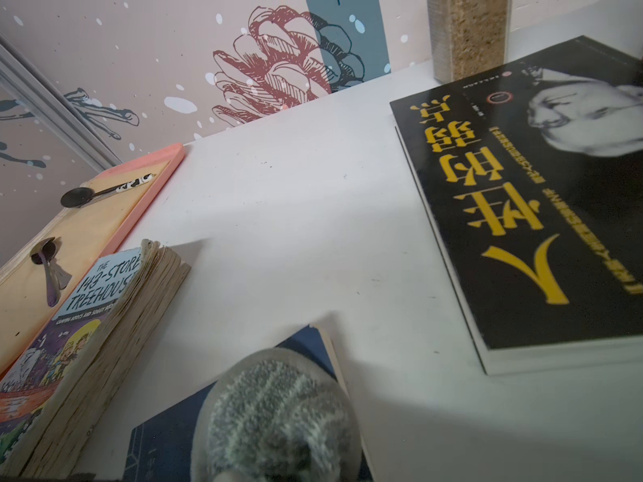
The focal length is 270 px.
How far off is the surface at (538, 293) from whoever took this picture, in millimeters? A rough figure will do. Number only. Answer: 113
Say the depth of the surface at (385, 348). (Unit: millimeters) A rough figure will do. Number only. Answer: 134
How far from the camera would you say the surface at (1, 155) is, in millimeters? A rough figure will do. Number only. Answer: 480
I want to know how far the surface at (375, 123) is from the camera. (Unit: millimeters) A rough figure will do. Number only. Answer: 303
